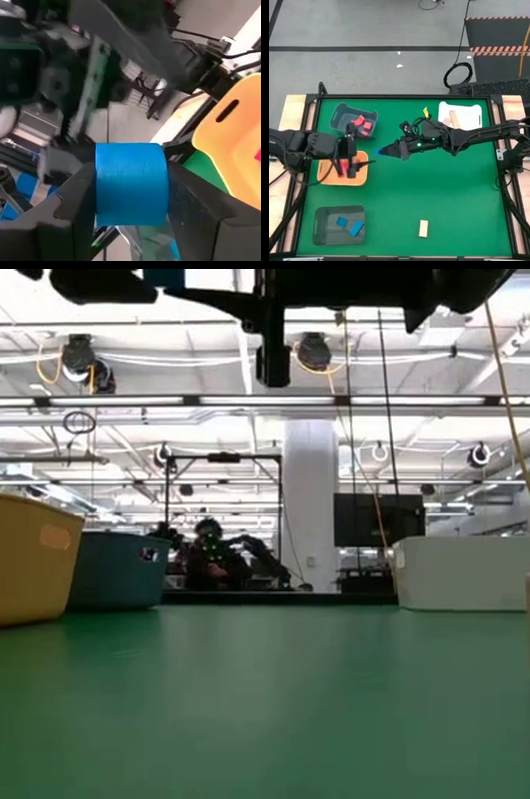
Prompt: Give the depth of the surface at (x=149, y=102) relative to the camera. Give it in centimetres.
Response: 264.1cm

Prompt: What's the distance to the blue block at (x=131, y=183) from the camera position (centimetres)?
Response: 9.9cm

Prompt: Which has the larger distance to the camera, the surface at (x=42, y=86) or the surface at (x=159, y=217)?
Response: the surface at (x=42, y=86)

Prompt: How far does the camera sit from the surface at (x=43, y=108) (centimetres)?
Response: 19.1cm

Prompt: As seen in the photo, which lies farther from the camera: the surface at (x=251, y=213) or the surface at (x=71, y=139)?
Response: the surface at (x=71, y=139)

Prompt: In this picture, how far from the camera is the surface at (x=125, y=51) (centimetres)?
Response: 12.6cm

